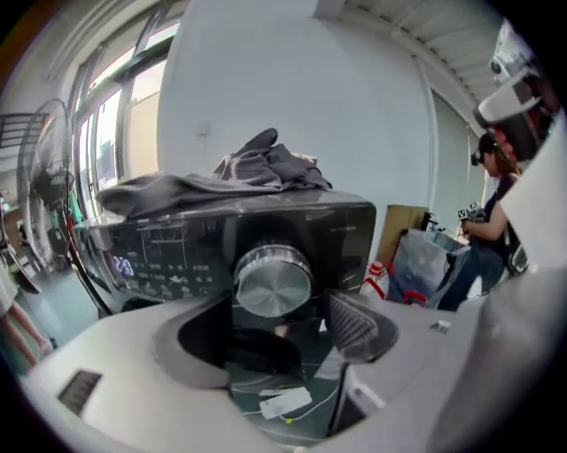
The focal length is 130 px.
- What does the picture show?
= A gripper's jaws are in front of a dark appliance with a round silver knob and some cloth on top, in a room with windows and people in the background.
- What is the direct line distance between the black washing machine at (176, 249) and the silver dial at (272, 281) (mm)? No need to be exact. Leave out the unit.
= 75
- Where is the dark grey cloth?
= It is on top of the dark appliance with the knob.
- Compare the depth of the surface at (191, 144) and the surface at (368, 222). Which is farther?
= surface at (191, 144)
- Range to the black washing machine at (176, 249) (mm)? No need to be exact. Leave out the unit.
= 84
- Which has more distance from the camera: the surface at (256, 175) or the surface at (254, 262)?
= surface at (256, 175)
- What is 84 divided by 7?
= It's 12
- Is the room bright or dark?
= Bright
